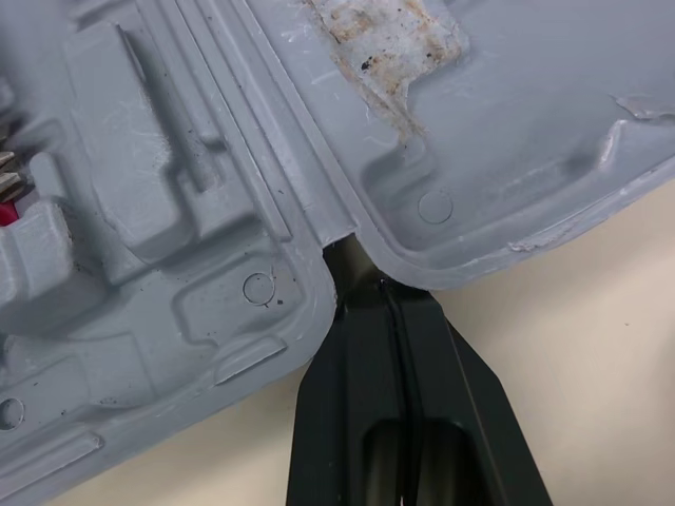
**Question:** Distance of pixel (287, 118) from the lens?
**Answer:** 9.2cm.

**Question:** What's the depth to pixel (543, 230)?
**Answer:** 7.8cm.

**Question:** Give me the depth of pixel (266, 47).
**Answer:** 9.8cm.

**Question:** Report the depth value at pixel (83, 283).
**Answer:** 9.5cm.

**Question:** Please give distance of pixel (83, 283) from pixel (314, 324).
**Answer:** 5.6cm.

**Question:** What's the range from the camera to pixel (161, 315)?
**Answer:** 10.0cm.

**Question:** Where along the depth axis is pixel (373, 263), counting from the camera?
**Answer:** 8.9cm.

